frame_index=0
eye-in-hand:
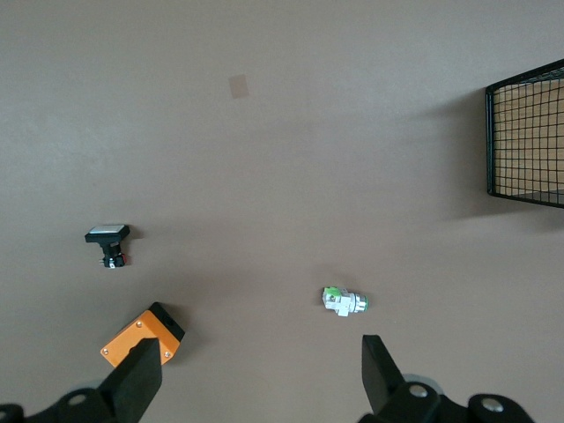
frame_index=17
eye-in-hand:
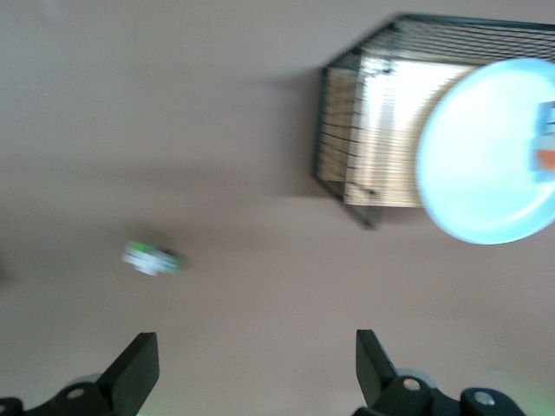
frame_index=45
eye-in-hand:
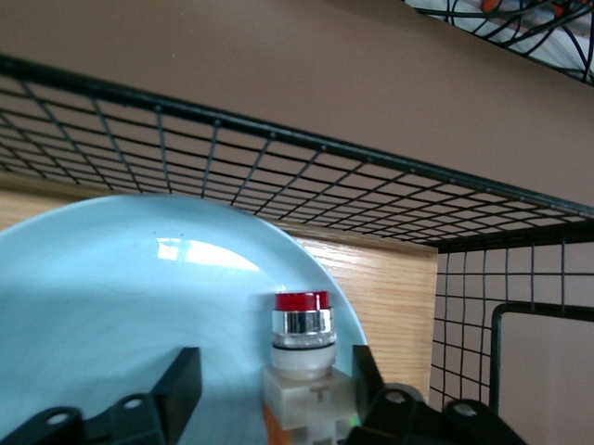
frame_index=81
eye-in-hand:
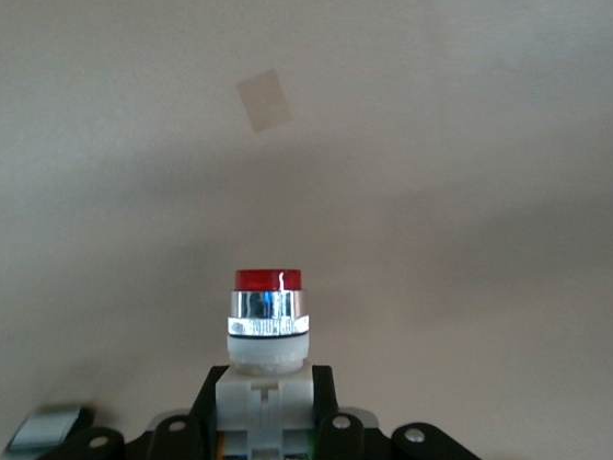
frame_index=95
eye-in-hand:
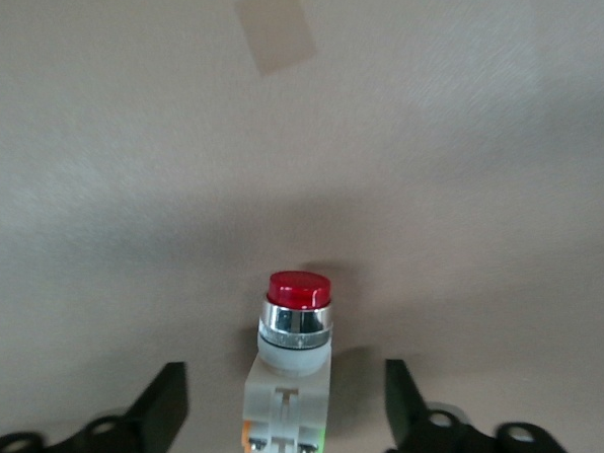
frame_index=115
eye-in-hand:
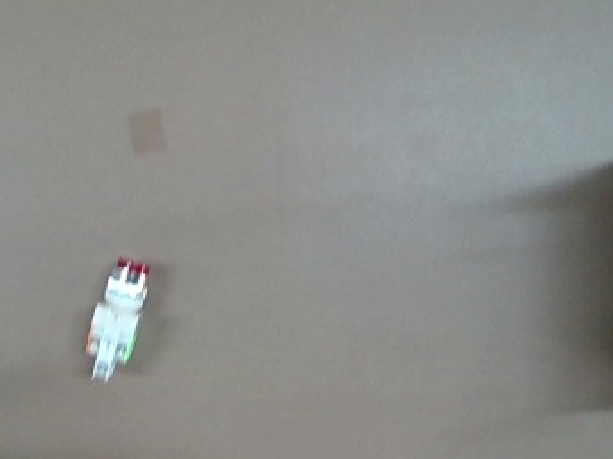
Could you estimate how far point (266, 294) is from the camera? about 50.0 centimetres
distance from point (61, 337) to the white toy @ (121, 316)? about 5.6 centimetres
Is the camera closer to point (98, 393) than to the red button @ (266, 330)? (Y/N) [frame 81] N
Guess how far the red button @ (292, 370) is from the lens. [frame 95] about 14.1 centimetres
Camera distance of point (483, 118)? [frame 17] about 33.6 centimetres
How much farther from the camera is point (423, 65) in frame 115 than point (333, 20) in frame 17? 7.8 centimetres
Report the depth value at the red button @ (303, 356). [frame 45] about 14.0 centimetres
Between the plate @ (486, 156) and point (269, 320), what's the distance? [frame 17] about 39.7 centimetres
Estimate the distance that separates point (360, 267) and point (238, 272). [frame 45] about 6.8 centimetres
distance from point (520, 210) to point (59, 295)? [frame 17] about 64.5 centimetres
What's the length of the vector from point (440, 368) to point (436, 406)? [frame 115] about 2.8 centimetres
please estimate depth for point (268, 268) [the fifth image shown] about 16.0 centimetres
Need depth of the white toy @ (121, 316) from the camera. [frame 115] about 45.9 centimetres
